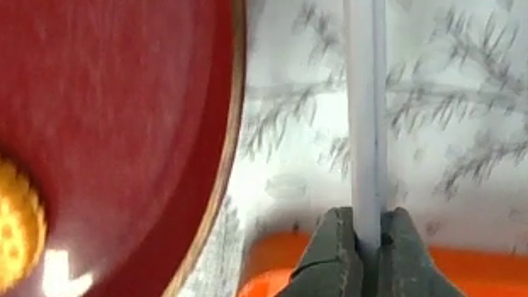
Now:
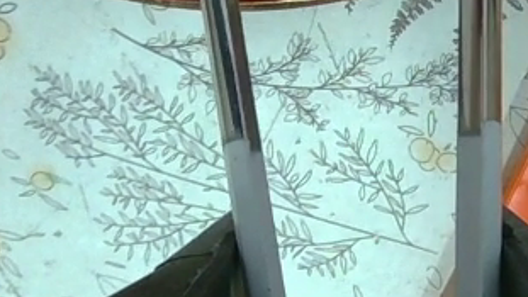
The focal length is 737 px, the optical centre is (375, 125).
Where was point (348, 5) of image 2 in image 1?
out of view
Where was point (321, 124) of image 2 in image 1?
out of view
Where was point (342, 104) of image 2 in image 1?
out of view
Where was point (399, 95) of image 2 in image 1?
out of view
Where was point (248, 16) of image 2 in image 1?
out of view
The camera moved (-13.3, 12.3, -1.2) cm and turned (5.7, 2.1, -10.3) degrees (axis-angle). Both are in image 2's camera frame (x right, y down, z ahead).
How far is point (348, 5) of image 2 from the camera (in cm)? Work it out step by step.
Same point in image 1: out of view, so can't triangulate
Estimated depth ~ 23.7 cm
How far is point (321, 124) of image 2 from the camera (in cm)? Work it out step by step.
Same point in image 1: out of view, so can't triangulate
Estimated depth ~ 25.6 cm
